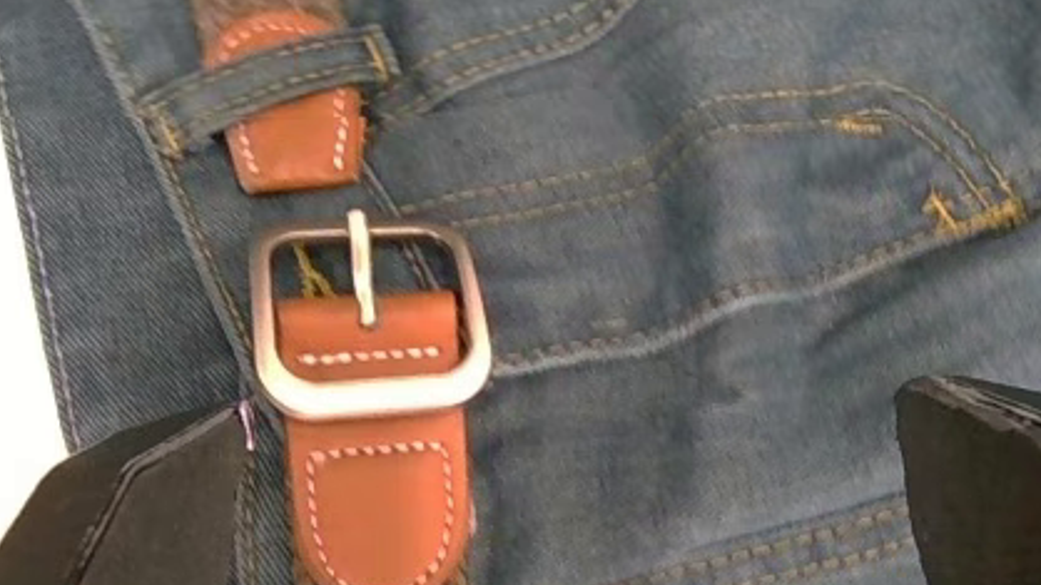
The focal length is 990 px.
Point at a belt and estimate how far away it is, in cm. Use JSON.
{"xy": [369, 377], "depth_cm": 16.3}
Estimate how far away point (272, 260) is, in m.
0.173
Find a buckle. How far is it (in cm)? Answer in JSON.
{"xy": [297, 397], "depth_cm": 15.6}
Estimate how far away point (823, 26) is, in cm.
20.6
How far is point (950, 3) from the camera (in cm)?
21.0
